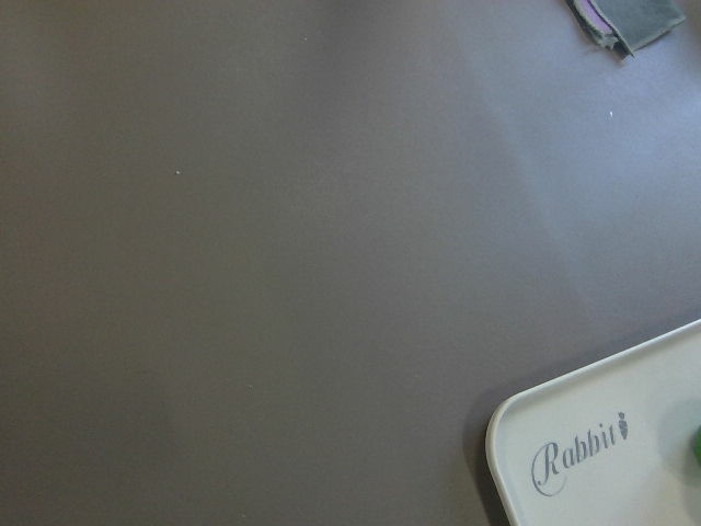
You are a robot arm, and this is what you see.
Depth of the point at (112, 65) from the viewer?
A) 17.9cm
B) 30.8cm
B
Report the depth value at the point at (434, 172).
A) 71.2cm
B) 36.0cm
B
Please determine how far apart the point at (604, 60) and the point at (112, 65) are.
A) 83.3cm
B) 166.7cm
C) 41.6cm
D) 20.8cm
C
